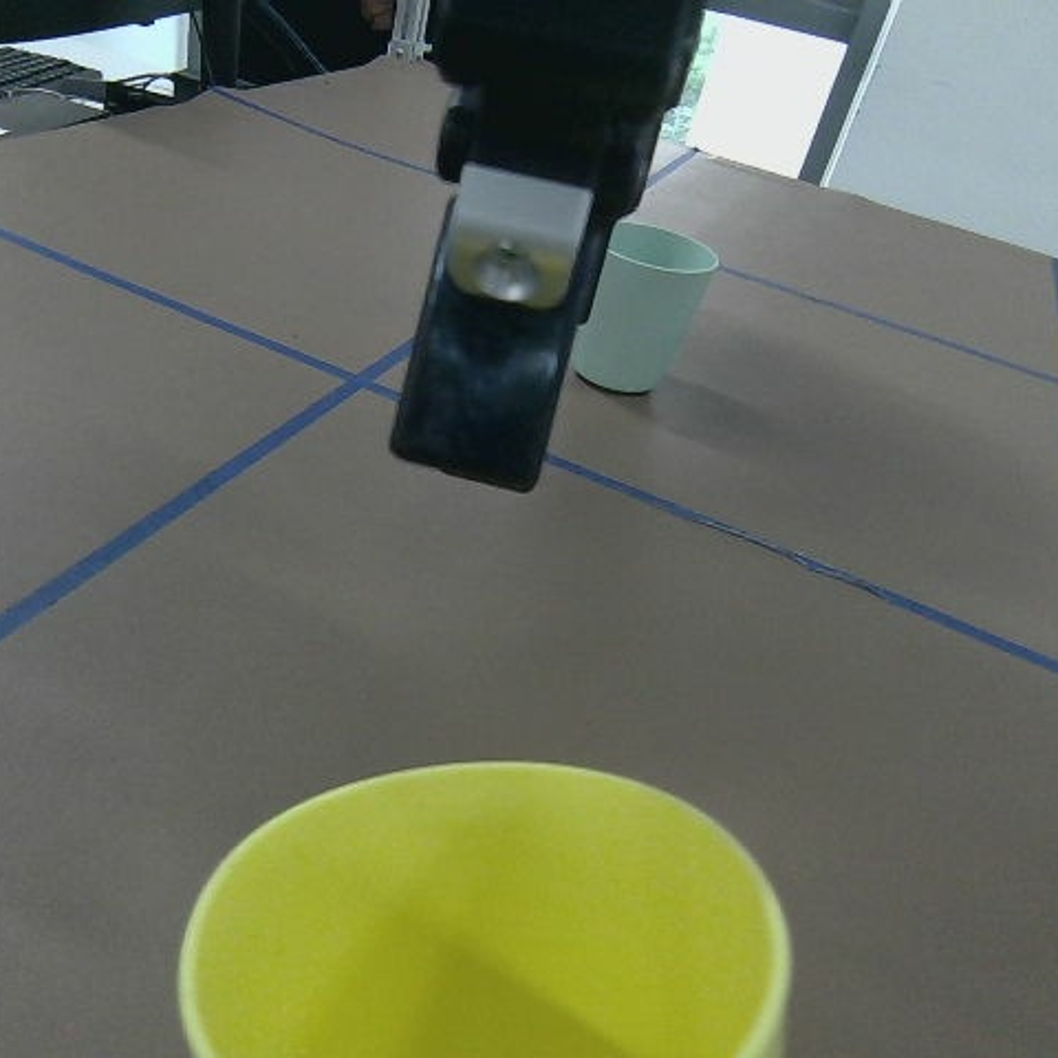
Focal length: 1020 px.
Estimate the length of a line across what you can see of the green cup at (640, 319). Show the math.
True size ≈ 10.7 cm
Edges: (615, 392), (672, 232)
Apparent size = √((672 - 615)² + (392 - 232)²) = 170 px
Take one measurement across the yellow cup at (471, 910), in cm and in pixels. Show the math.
True size ≈ 7.5 cm
Edges: (195, 910), (779, 910)
Apparent size = 779 - 195 = 584 px
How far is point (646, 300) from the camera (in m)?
0.574
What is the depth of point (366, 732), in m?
0.362
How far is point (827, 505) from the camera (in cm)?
55.5
